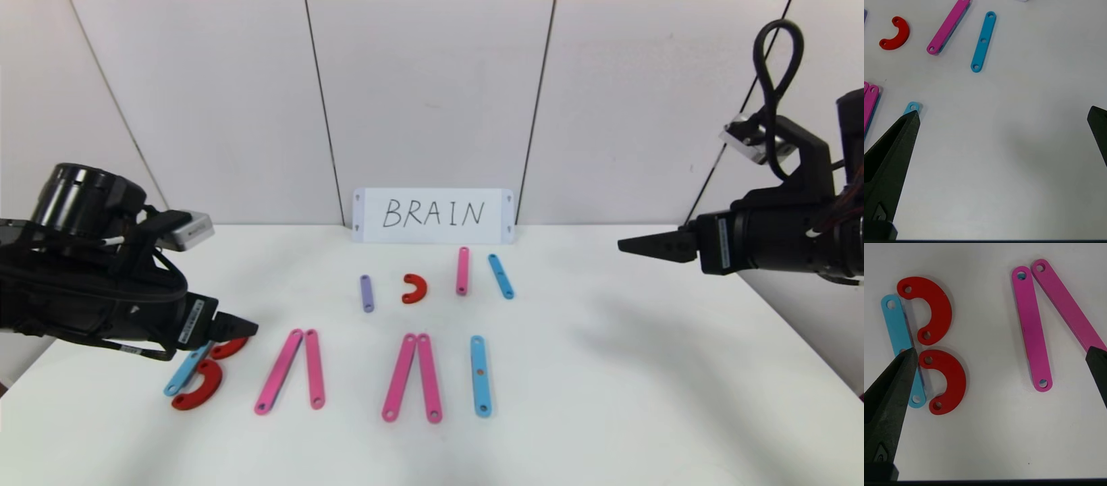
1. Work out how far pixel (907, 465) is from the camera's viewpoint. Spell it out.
twenty-five centimetres
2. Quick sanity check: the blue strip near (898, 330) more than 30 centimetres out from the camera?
no
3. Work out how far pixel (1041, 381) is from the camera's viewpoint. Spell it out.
twenty-four centimetres
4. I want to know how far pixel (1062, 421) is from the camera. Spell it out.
twenty-five centimetres
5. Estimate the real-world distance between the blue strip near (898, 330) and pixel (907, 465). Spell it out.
sixteen centimetres
